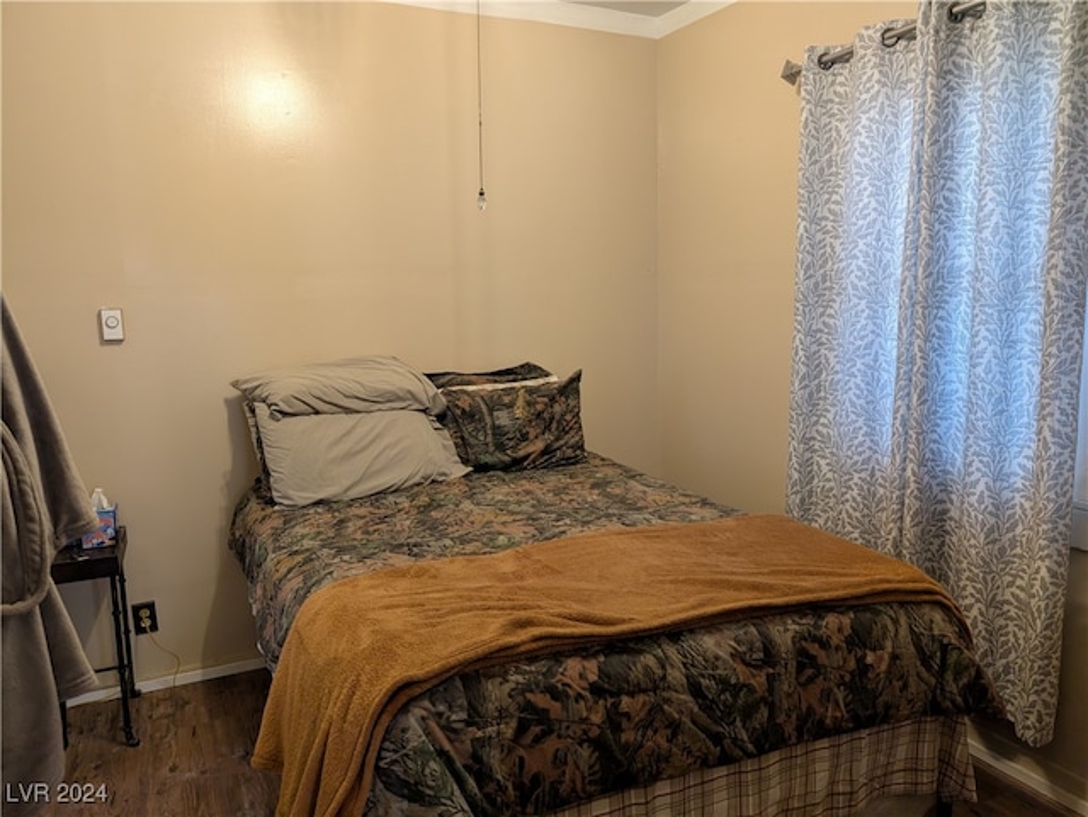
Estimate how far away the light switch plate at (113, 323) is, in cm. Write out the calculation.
Edges: (111, 308), (111, 343)
Physical span ≈ 11.6 cm
Span in the image = 343 - 308 = 35 px
Focal length ≈ 830 px
Depth = focal length × physical span / span in the image = 830 × 11.6 / 35 = 275.1 cm
